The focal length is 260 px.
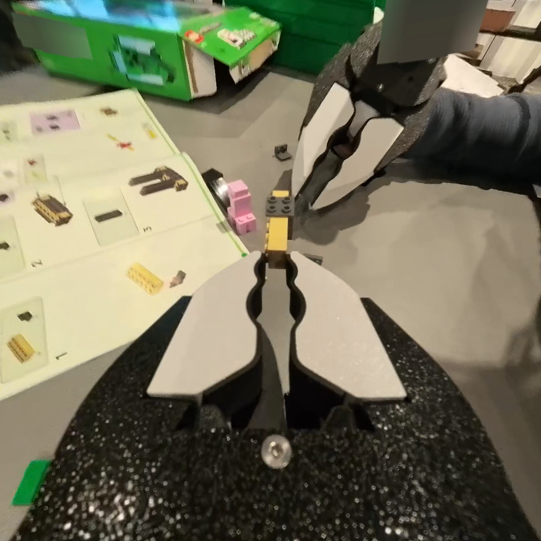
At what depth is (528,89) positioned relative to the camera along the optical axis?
2.496 meters

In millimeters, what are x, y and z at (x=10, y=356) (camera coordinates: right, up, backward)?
(-158, -52, -157)

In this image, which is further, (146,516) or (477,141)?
(477,141)

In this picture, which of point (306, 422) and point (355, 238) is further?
point (355, 238)

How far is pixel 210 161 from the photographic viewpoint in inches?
11.68

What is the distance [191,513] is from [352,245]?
215 millimetres

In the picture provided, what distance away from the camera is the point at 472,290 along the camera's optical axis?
20.6cm

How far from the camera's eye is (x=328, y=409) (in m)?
0.069

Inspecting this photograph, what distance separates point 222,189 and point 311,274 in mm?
180

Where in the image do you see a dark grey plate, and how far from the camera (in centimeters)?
[280,206], 14.7 centimeters

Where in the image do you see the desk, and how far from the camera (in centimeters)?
(431, 265), 22.1 centimeters

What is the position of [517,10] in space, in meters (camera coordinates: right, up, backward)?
(2.253, 2.375, -2.342)

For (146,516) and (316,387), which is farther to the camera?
(316,387)

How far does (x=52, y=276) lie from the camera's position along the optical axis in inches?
7.48

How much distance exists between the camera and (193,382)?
66mm

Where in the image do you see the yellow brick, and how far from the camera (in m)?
(278,235), 0.134 m

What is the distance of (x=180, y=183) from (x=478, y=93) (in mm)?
504

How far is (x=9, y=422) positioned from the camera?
137 mm

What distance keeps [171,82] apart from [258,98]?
0.129 meters

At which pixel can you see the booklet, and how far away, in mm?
(83, 231), 211 mm

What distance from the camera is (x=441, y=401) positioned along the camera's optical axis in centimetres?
6.2
